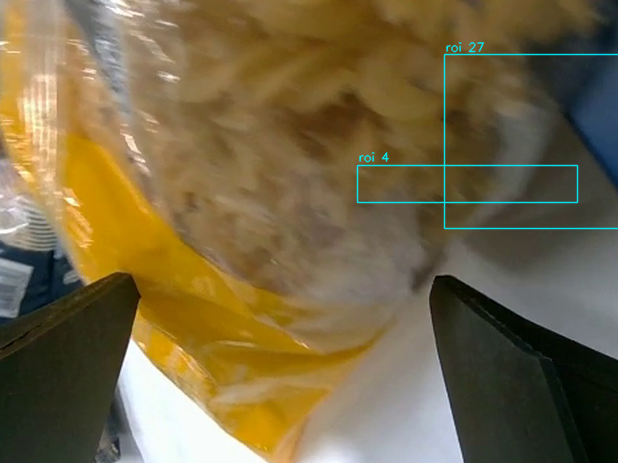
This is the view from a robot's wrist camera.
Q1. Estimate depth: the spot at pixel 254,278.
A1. 124 millimeters

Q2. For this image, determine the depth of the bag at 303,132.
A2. 96 millimeters

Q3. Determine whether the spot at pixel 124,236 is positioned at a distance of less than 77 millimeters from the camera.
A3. nope

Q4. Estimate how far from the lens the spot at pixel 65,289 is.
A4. 286 millimeters

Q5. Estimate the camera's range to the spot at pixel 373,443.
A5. 194 millimeters

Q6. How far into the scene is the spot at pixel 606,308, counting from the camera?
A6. 140 millimeters

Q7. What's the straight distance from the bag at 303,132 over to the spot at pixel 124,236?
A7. 72 millimeters

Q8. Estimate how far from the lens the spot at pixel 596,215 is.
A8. 139 millimeters

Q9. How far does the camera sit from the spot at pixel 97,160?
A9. 141 millimeters

